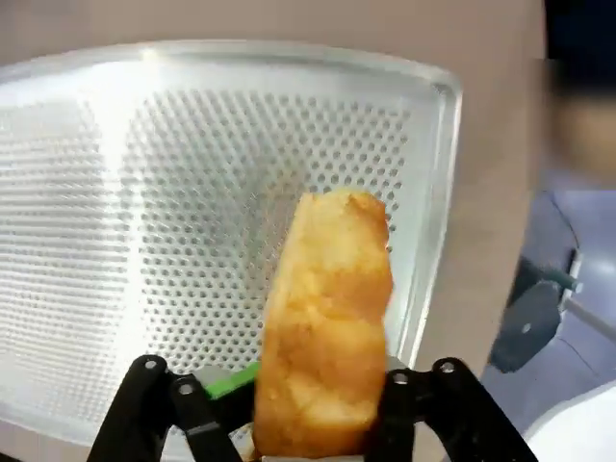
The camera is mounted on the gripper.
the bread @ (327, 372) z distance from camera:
90 millimetres.
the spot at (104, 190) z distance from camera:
186 millimetres.
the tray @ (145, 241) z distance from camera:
199 millimetres.
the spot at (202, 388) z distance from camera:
98 millimetres.
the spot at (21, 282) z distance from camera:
194 millimetres.
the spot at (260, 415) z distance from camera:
95 millimetres.
